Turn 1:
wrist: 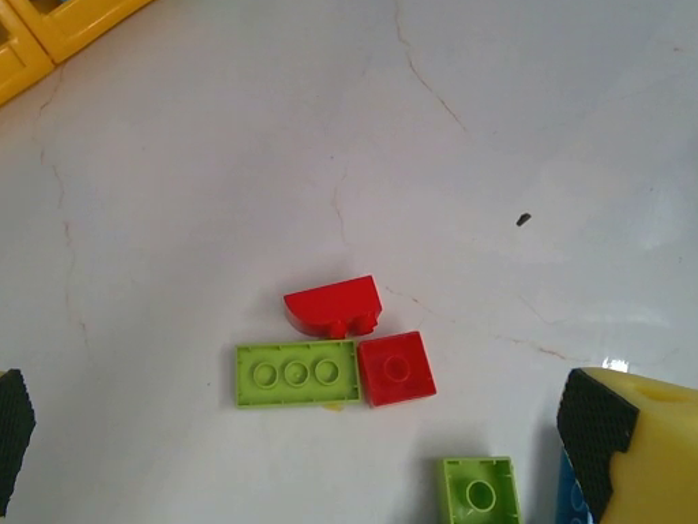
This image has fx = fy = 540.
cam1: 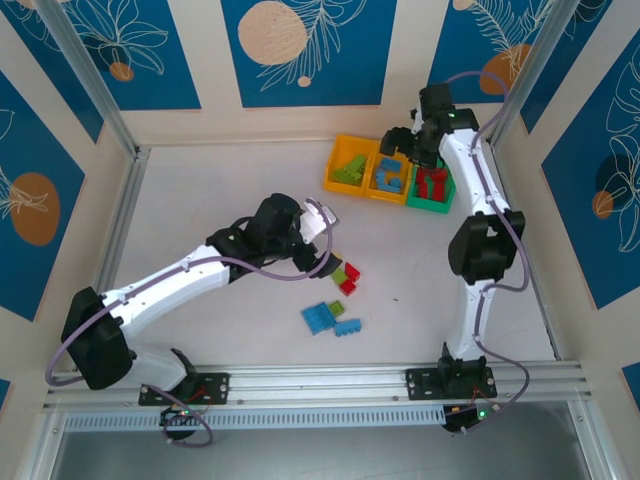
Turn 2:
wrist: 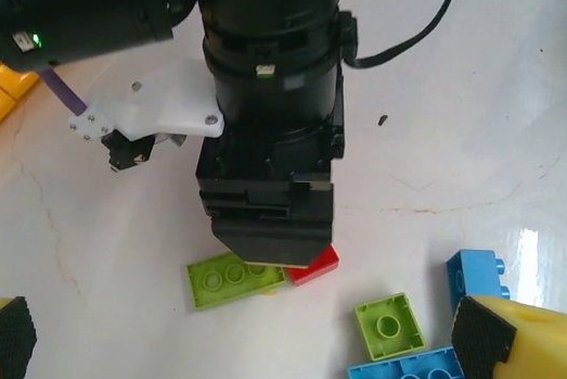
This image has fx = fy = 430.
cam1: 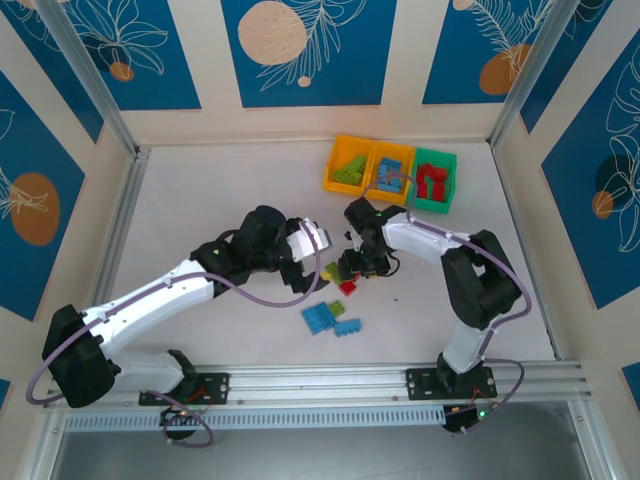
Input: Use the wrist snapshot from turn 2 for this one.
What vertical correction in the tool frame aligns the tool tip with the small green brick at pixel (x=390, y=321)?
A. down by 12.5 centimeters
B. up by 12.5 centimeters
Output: A
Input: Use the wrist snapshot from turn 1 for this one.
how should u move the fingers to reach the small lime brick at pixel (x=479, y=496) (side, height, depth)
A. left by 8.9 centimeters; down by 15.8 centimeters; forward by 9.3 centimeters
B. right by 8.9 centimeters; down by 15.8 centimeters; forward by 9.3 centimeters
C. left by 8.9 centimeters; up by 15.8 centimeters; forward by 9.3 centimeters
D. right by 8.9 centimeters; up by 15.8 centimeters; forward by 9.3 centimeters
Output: B
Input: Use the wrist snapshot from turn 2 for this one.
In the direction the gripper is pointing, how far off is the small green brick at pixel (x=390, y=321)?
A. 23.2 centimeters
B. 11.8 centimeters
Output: B
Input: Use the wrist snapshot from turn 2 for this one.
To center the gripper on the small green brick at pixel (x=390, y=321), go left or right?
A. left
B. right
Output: B
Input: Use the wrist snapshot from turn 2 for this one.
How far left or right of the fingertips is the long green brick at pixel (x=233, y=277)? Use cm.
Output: Left by 0.2 centimeters.
